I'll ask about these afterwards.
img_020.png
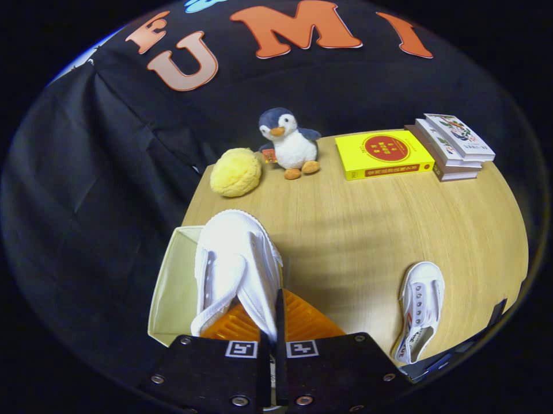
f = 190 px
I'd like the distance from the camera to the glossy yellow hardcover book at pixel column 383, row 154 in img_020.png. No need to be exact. From where the picture was taken, the glossy yellow hardcover book at pixel column 383, row 154 in img_020.png is about 439mm away.
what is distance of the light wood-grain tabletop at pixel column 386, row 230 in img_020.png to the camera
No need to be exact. The scene depth at the light wood-grain tabletop at pixel column 386, row 230 in img_020.png is 356mm.
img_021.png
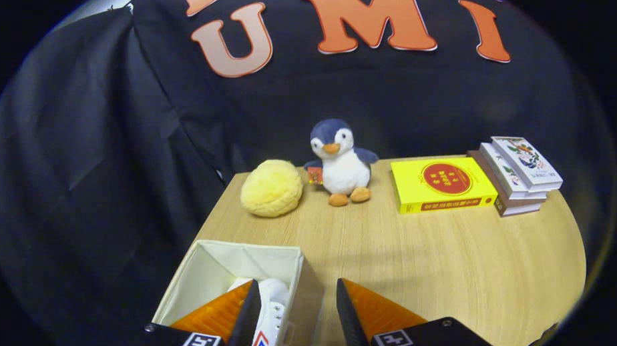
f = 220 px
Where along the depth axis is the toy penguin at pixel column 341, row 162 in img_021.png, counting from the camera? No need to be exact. The camera is separated from the toy penguin at pixel column 341, row 162 in img_021.png by 514mm.
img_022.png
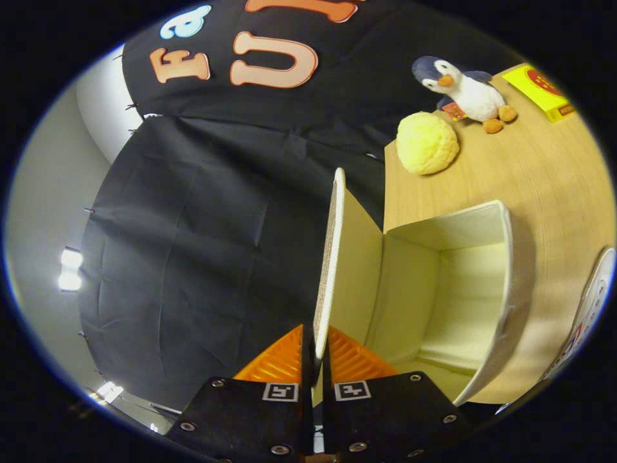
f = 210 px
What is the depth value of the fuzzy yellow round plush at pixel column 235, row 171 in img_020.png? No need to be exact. The camera sees the fuzzy yellow round plush at pixel column 235, row 171 in img_020.png at a depth of 505mm.
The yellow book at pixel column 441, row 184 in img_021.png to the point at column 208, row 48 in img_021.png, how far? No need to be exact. The estimated distance from the point at column 208, row 48 in img_021.png to the yellow book at pixel column 441, row 184 in img_021.png is 914mm.
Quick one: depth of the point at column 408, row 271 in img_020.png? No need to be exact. The estimated depth of the point at column 408, row 271 in img_020.png from the camera is 283mm.
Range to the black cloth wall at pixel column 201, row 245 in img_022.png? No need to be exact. Along the camera's viewing axis, the black cloth wall at pixel column 201, row 245 in img_022.png is 834mm out.
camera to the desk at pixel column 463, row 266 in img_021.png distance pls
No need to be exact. The z-distance from the camera to the desk at pixel column 463, row 266 in img_021.png is 307mm.
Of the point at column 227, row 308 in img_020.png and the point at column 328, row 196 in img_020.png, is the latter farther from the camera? Yes
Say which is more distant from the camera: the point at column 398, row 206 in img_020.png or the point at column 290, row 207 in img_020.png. Comparing the point at column 290, row 207 in img_020.png and the point at column 398, row 206 in img_020.png, the more distant object is the point at column 290, row 207 in img_020.png.
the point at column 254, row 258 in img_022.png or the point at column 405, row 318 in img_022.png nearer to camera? Looking at the point at column 254, row 258 in img_022.png and the point at column 405, row 318 in img_022.png, what sits nearer the lens is the point at column 405, row 318 in img_022.png.
